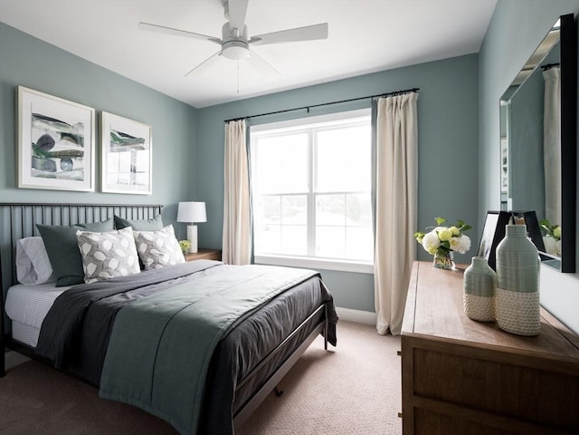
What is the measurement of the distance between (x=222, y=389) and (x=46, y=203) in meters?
2.48

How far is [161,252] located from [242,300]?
145 cm

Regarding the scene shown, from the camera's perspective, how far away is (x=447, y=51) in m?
2.84

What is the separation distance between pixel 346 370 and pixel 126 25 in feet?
11.1

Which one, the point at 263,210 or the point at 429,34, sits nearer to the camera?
the point at 429,34

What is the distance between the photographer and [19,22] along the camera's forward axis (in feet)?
7.70

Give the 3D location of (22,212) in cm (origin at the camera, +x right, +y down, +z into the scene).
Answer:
(-228, -4, 249)

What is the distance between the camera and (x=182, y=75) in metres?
3.36

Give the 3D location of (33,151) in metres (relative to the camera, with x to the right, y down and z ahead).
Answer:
(-2.24, -0.57, 2.55)

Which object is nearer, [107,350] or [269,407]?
[107,350]

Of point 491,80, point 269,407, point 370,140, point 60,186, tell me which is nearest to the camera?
point 269,407

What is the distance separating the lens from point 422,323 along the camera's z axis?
1.10m

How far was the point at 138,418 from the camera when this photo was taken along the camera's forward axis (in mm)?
1831

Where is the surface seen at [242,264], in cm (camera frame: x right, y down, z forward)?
(-63, 62, 390)

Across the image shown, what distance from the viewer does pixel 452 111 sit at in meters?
2.96

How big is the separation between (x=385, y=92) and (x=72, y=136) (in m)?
3.25

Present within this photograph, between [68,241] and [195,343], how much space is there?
1.73m

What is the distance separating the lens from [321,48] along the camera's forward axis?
278cm

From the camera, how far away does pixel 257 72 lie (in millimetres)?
3275

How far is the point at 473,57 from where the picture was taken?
113 inches

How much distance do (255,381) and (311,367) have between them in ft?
3.10

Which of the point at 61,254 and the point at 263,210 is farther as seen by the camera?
the point at 263,210

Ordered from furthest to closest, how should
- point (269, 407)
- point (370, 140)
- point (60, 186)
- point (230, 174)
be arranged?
1. point (230, 174)
2. point (370, 140)
3. point (60, 186)
4. point (269, 407)
